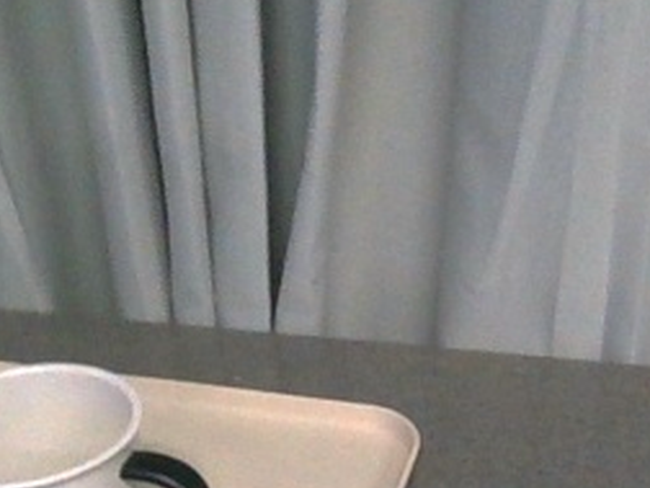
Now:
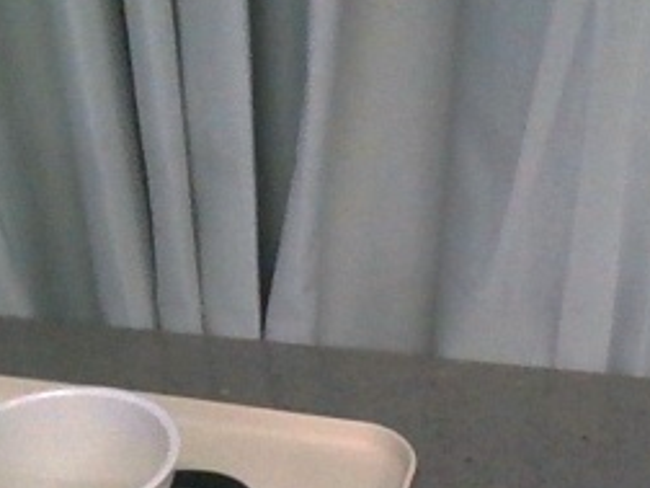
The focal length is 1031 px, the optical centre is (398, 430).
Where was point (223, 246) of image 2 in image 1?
[235, 242]
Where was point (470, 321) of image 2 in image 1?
[471, 313]
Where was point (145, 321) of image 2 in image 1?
[161, 315]
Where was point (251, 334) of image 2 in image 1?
[262, 326]
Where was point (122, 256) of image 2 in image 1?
[138, 252]
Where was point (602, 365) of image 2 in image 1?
[596, 353]
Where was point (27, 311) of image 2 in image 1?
[46, 306]
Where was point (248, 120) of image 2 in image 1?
[260, 121]
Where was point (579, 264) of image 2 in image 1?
[573, 256]
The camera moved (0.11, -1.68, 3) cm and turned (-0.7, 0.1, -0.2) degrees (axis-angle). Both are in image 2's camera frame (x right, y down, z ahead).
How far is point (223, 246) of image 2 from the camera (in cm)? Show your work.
Same point in image 1: (235, 242)
Lens distortion: small
With the camera's turn undone = (235, 242) rotated by (0.7, -0.1, 0.2) degrees = (233, 228)
Disparity in y = 228 - 246 = -18 px
Pixels from centre = 228 - 430 = -202 px
Depth = (focal length * move down - pixels from centre * move ahead) / disparity = (1031 * (-1.68) - (-202) * 3) / (-18) = (-1732.08 - (-606)) / (-18) = -1126.08 / (-18) = 62.6 cm
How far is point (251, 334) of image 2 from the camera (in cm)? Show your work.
Same point in image 1: (262, 326)
Lens distortion: small
With the camera's turn undone = (262, 326) rotated by (0.7, -0.1, 0.2) degrees = (260, 313)
Disparity in y = 313 - 334 = -21 px
Pixels from centre = 313 - 430 = -117 px
Depth = (focal length * move down - pixels from centre * move ahead) / disparity = (1031 * (-1.68) - (-117) * 3) / (-21) = (-1732.08 - (-351)) / (-21) = -1381.08 / (-21) = 65.8 cm
